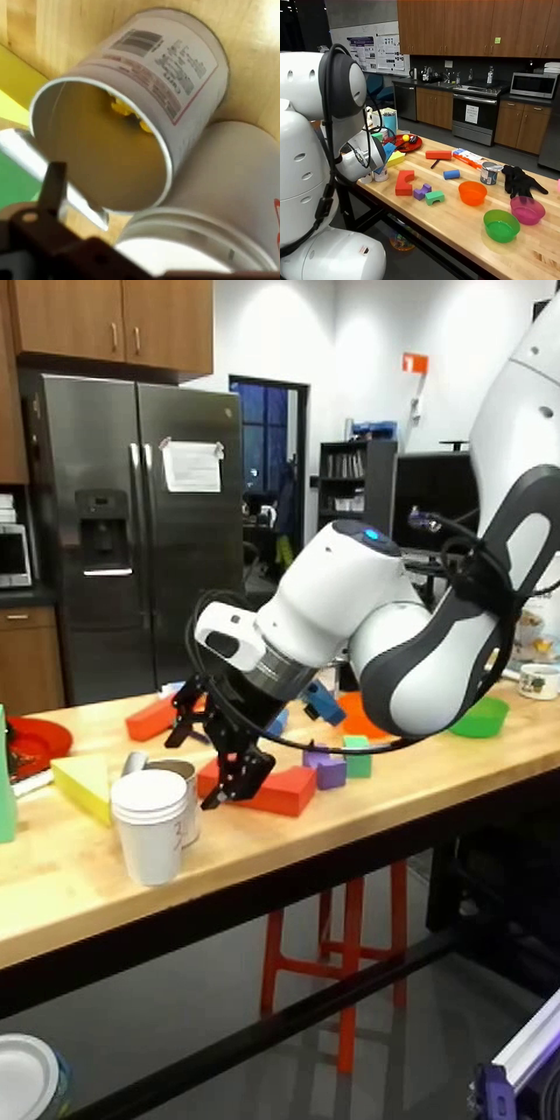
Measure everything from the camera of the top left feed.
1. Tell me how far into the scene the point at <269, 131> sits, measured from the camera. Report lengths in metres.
0.240 metres
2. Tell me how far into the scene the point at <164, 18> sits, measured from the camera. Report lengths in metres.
0.210 metres
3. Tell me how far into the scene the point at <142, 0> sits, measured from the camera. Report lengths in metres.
0.226 metres
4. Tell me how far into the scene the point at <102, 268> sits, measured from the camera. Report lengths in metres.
0.086 metres
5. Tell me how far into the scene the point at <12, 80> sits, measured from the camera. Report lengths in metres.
0.278 metres
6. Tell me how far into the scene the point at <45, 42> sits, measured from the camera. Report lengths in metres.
0.276 metres
